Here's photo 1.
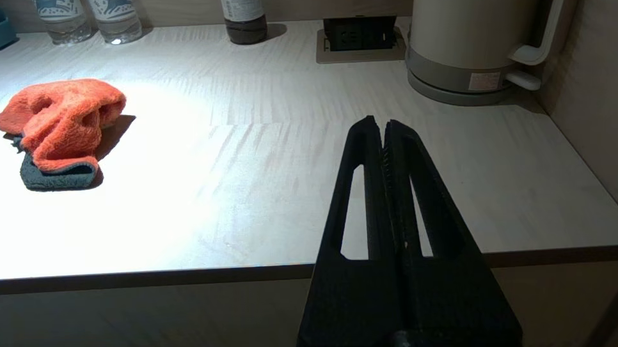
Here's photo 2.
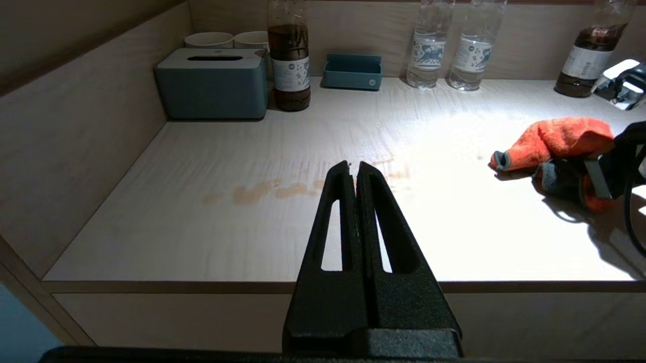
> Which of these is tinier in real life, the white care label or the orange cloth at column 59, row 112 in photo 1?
white care label
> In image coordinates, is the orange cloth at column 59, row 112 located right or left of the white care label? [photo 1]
left
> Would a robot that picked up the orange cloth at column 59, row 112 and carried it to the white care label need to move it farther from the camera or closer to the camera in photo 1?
farther
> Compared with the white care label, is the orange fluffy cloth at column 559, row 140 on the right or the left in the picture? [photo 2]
right
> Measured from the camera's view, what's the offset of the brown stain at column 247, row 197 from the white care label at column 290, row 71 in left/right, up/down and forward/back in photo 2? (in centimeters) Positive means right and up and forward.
(-3.9, -19.9, -12.8)
